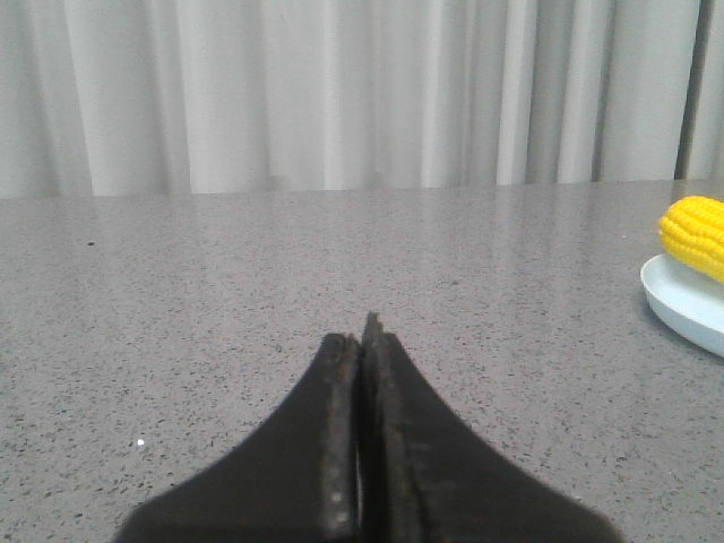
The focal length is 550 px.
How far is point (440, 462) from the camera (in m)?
0.071
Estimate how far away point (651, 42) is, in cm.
72.3
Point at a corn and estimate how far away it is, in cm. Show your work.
Pixel: (692, 225)
Endpoints: (691, 196), (691, 266)
Span in the image = 266 − 196 = 70 px
Real span ≈ 5.3 cm
Distance from the camera = focal length × real span ÷ span in the image = 550 × 5.3 ÷ 70 = 41.6 cm
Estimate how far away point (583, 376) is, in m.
0.304
